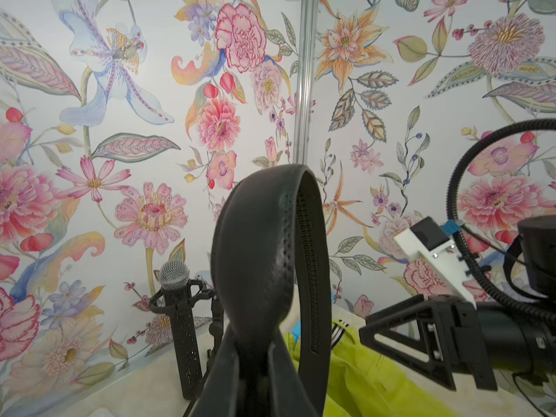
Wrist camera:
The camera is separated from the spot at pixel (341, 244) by 76.6 centimetres.
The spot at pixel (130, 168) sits 42.1 centimetres from the camera.
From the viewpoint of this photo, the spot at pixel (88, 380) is 41.7 centimetres away.
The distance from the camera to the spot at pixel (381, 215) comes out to 67.8 centimetres.
